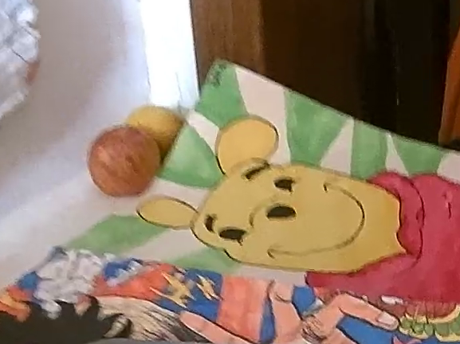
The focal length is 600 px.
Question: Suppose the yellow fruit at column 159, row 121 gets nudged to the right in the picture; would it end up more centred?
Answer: yes

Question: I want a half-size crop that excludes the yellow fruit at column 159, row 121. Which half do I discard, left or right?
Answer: left

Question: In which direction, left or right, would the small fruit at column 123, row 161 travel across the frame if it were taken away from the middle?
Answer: left

